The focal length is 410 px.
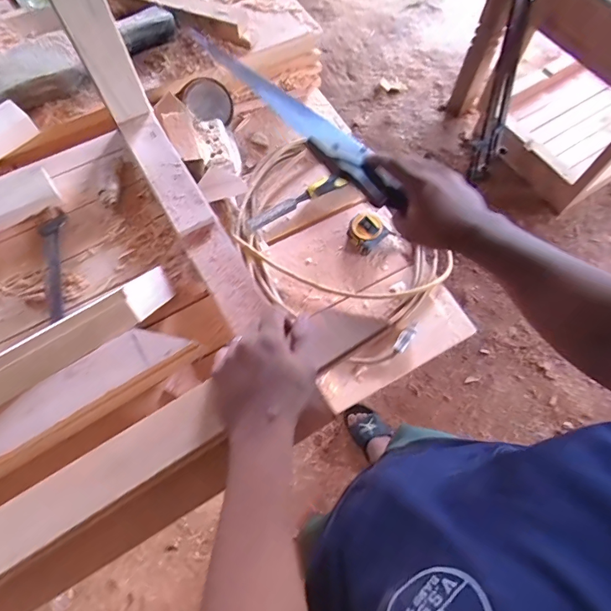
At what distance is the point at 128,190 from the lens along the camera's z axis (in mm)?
643

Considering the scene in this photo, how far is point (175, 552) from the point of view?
4.344 feet

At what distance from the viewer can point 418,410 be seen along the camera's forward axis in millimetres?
1487

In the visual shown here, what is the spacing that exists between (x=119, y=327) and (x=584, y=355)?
52.3cm

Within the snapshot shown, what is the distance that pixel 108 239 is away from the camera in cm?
61.1

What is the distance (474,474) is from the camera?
0.333 meters

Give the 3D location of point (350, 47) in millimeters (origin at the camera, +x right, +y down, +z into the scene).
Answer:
(253, -1465, 2337)

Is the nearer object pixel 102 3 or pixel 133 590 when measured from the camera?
pixel 102 3

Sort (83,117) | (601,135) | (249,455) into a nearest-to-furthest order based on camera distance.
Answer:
1. (249,455)
2. (83,117)
3. (601,135)

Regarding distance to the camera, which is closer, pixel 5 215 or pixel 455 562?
pixel 455 562

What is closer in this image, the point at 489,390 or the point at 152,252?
the point at 152,252

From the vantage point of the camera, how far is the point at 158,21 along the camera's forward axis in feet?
2.496

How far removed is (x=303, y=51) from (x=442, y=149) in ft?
4.727

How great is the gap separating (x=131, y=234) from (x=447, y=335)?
1.700ft

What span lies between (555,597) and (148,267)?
1.838ft

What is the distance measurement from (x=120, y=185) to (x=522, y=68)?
244.8 centimetres

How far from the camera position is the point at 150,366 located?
0.474m

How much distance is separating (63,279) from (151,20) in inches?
20.31

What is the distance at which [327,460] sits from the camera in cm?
141.9

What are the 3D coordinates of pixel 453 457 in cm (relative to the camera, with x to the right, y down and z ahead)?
(14.2, 14.6, 39.3)

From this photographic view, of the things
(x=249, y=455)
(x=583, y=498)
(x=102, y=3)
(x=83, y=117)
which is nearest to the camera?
(x=583, y=498)

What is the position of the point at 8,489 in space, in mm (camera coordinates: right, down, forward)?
(-321, 199, 444)

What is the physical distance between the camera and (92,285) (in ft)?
1.929
